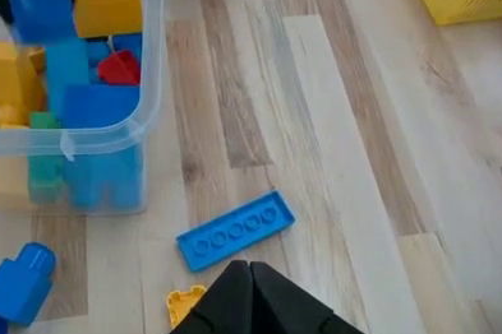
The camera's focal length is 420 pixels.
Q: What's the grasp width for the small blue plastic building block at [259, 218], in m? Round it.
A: That'd be about 0.03 m.
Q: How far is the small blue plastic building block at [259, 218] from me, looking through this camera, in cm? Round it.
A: I'd say 35 cm.
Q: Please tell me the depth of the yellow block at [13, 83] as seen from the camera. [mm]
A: Approximately 347 mm.
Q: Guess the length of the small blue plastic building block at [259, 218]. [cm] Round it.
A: Around 10 cm, longest side.
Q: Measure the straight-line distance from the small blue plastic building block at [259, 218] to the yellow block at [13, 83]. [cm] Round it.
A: 24 cm
